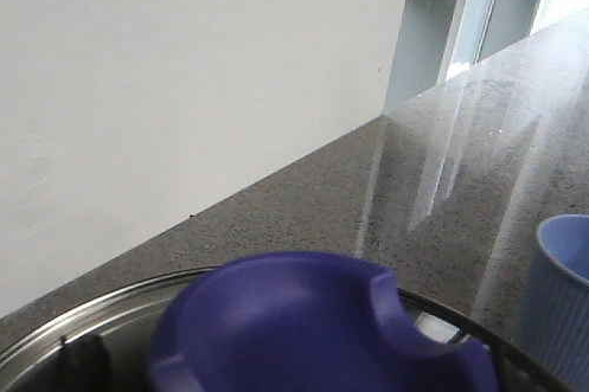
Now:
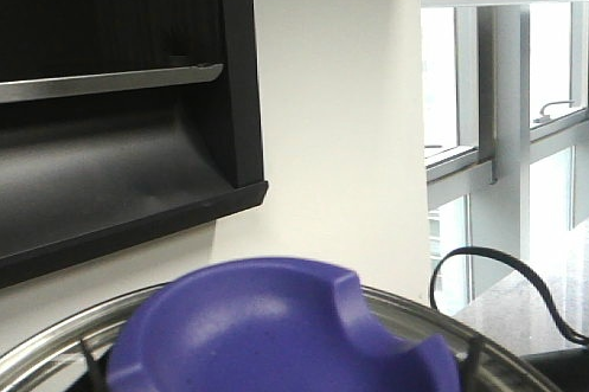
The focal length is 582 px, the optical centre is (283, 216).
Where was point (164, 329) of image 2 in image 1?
moved
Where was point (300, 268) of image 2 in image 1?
moved
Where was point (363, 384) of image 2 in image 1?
moved
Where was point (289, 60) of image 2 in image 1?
out of view
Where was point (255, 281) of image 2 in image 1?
moved
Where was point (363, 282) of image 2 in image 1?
[329, 27]
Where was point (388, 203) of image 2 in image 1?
out of view
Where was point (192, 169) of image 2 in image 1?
out of view
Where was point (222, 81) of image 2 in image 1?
out of view
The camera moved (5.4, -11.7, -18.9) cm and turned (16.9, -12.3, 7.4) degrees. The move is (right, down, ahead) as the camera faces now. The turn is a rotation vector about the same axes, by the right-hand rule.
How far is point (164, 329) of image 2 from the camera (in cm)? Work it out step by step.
Match in image 1: it moved, so can't triangulate
Depth ≈ 11.5 cm
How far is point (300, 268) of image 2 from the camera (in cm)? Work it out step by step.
Match in image 1: it moved, so can't triangulate
Depth ≈ 12.9 cm
